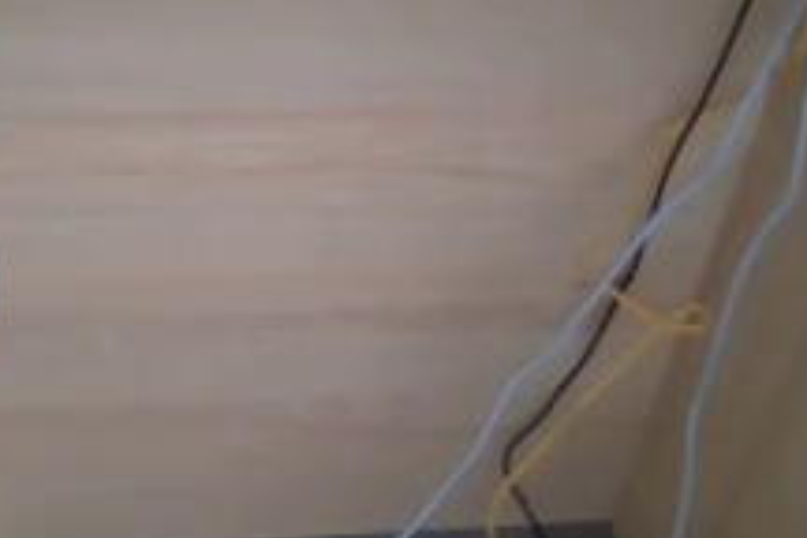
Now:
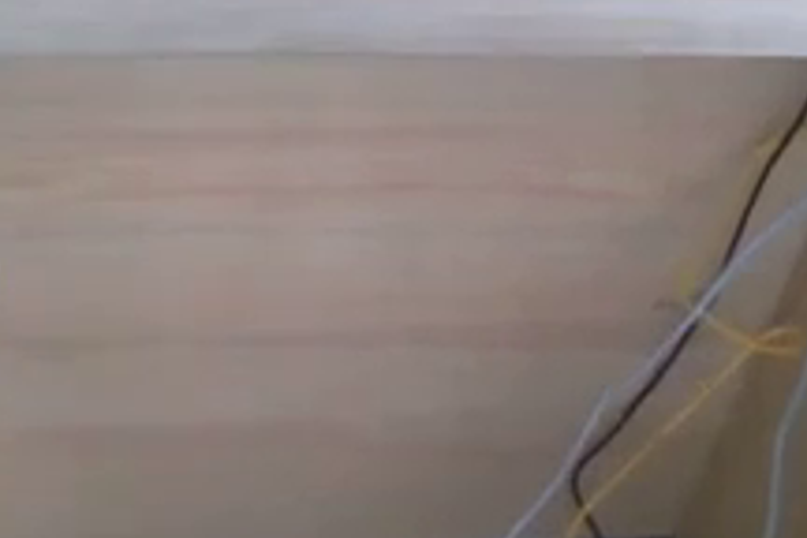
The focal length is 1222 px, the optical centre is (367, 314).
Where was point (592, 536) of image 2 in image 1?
[526, 519]
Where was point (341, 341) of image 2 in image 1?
[264, 321]
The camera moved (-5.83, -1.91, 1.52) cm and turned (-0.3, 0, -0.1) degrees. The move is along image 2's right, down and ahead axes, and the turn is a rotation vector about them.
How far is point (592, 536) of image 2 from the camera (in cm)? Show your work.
In image 1: (526, 519)
Lens distortion: small
With the camera's turn undone = (526, 519) rotated by (0.3, 0, 0.1) degrees = (526, 513)
Shift in x = 526 - 592 = -66 px
Pixels from centre = 526 - 367 = 159 px
Depth = (focal length × move right - pixels from centre × move ahead) / shift = (1222 × (-5.83) - 159 × 1.52) / (-66) = (-7124.26 - 241.68) / (-66) = -7365.94 / (-66) = 111.6 cm
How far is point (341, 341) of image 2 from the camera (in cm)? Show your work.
In image 1: (264, 321)
Lens distortion: small
With the camera's turn undone = (264, 321) rotated by (0.3, 0, 0.1) degrees = (264, 314)
Shift in x = 264 - 341 = -77 px
Pixels from centre = 264 - 367 = -103 px
Depth = (focal length × move right - pixels from centre × move ahead) / shift = (1222 × (-5.83) - (-103) × 1.52) / (-77) = (-7124.26 - (-156.56)) / (-77) = -6967.7 / (-77) = 90.5 cm
